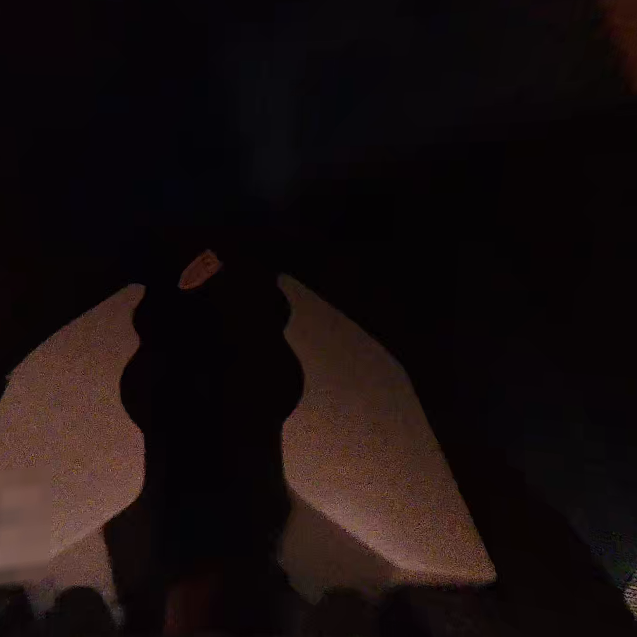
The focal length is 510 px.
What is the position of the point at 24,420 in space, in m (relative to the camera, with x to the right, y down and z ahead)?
(-0.049, 0.017, 0.075)

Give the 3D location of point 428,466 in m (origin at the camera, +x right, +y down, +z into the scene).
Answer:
(0.015, 0.022, 0.081)

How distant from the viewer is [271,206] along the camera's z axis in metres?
0.15

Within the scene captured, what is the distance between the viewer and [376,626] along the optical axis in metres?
0.07

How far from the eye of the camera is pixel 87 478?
0.07 meters

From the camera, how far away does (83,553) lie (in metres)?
0.06

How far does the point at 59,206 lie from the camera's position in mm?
122

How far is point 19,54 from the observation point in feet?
0.39

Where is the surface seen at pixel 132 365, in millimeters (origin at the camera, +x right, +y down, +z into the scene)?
(-36, 9, 91)

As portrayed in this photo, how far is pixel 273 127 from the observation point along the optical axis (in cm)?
14.5

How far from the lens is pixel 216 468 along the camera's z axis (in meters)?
0.13

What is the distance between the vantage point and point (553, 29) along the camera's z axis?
178mm
